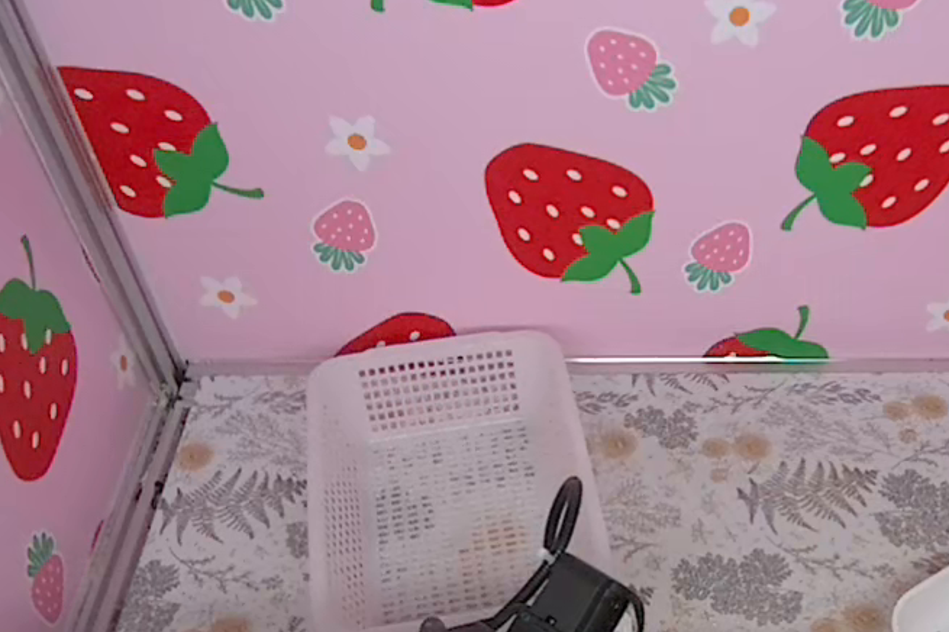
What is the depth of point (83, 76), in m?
0.997
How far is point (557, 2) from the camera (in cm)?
94.9
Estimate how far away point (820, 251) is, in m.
1.164
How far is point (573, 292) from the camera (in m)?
1.192
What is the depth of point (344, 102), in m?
1.033
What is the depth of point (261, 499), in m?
1.128
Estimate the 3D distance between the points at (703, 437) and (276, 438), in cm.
47.6
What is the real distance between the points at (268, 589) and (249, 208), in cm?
40.0
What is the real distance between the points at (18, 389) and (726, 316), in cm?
73.4
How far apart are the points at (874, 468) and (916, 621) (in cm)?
22.7
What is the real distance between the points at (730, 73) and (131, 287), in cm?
68.3
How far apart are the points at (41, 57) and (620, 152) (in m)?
0.543
